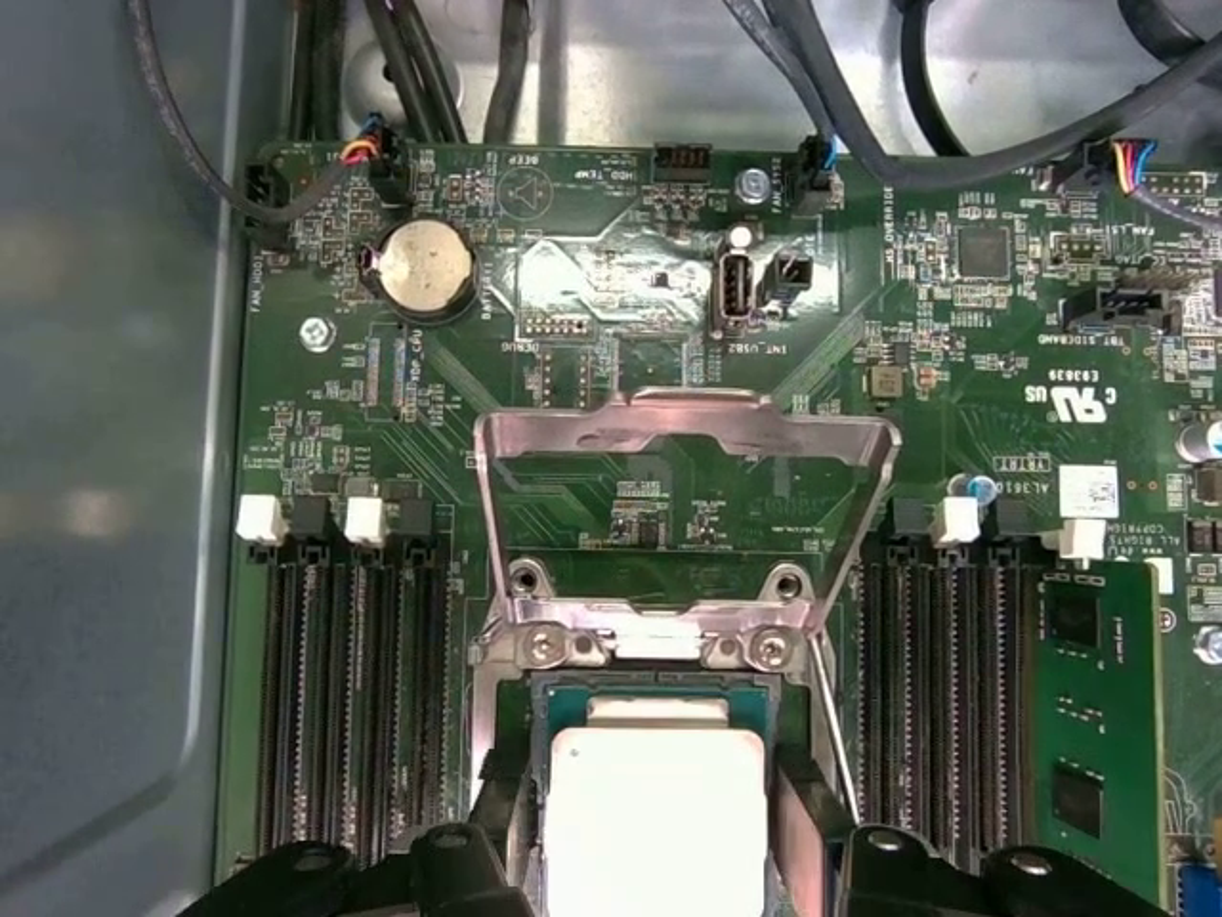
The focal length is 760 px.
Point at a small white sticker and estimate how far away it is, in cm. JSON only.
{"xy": [1089, 486], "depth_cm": 16.4}
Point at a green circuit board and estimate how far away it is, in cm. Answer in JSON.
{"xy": [923, 323], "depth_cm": 16.6}
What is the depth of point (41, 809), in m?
0.11
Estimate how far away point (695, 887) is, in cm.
14.7
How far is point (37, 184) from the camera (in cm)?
10.6
